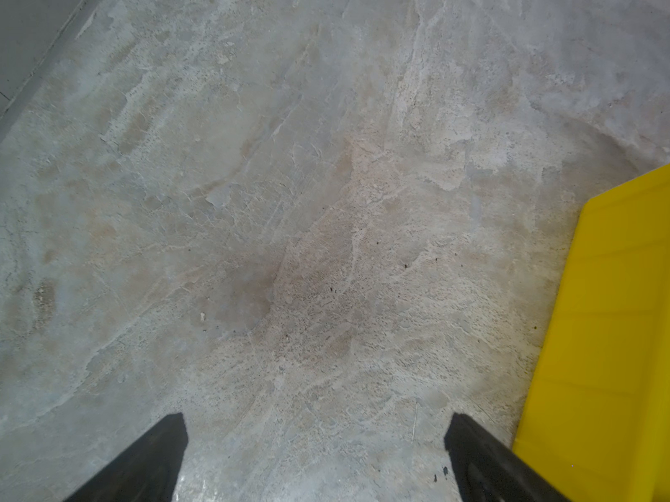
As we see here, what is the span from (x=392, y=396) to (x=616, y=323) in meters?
0.138

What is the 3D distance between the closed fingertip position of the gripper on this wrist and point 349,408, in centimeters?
9.8

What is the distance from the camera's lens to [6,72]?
21.5 centimetres

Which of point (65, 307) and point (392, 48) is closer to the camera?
point (65, 307)

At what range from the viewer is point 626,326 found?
16.8cm

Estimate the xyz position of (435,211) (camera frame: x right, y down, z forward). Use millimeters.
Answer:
(78, -29, 225)

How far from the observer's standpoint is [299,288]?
0.192m

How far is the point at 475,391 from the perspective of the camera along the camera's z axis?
0.647ft

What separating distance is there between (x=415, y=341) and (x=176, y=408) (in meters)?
0.158

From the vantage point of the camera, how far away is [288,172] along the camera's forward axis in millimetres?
211

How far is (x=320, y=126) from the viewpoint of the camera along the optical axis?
8.83 inches

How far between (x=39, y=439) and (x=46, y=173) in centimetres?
15.4

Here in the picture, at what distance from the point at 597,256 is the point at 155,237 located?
307 mm

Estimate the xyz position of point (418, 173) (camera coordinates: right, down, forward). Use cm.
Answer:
(6.6, -5.7, 23.1)

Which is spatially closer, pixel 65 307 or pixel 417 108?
pixel 65 307

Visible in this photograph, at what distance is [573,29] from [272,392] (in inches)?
16.54

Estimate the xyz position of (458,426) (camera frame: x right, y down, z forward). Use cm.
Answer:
(4.2, 5.6, 9.7)

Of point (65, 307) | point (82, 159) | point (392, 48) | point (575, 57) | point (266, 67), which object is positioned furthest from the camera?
point (575, 57)

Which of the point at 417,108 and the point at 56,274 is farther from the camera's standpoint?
the point at 417,108

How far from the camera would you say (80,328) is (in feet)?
0.532

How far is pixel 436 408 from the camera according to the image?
19.0 cm

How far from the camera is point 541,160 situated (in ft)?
0.838

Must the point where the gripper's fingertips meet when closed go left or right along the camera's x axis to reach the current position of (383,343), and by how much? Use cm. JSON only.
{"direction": "right", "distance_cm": 3.8}

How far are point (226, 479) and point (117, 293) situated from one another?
0.125 m

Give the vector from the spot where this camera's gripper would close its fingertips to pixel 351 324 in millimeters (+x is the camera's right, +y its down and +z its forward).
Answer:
(17, -6, 100)

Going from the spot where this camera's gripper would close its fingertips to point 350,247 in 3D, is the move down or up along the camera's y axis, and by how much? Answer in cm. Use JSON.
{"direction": "up", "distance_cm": 5.6}

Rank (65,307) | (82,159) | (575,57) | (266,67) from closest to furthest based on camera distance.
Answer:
(65,307) → (82,159) → (266,67) → (575,57)
